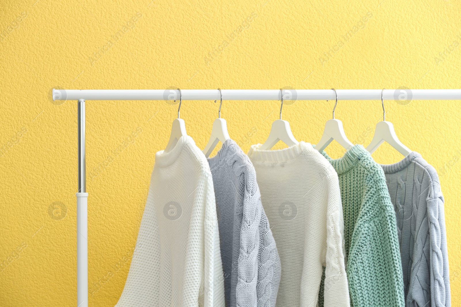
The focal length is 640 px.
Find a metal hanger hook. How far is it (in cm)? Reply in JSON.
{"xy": [383, 106], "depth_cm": 155.0}
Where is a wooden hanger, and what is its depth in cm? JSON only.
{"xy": [217, 132], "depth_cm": 157.9}
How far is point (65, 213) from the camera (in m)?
2.157
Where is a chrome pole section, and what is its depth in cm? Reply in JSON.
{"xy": [81, 148], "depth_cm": 151.8}
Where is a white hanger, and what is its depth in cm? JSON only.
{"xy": [386, 135], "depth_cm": 159.3}
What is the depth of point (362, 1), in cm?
238.4
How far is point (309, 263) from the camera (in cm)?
142.4
